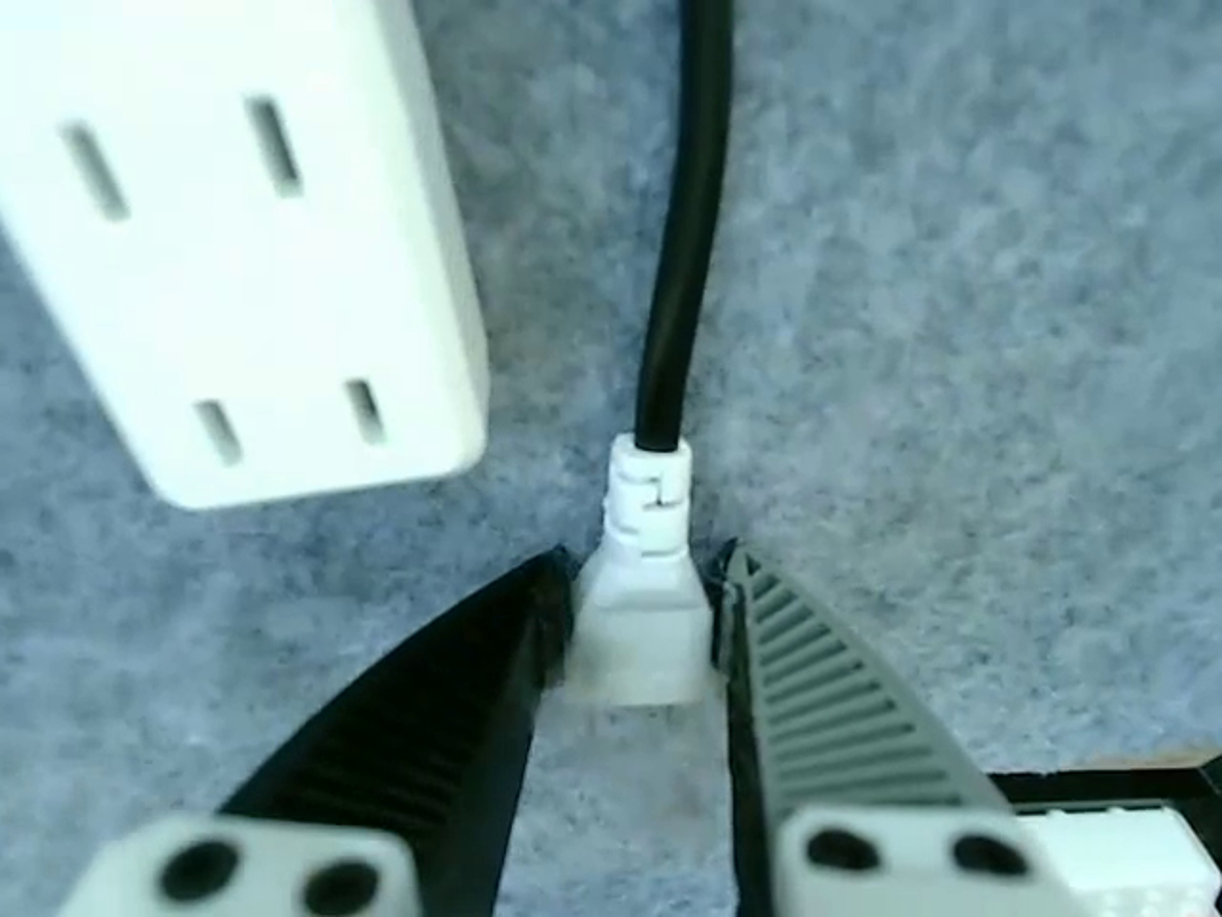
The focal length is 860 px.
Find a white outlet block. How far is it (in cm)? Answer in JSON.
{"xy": [251, 230], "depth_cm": 6.2}
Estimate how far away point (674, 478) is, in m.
0.101
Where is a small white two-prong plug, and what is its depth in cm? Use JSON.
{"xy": [640, 633], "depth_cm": 11.4}
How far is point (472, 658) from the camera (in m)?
0.102
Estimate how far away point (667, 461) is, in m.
0.100
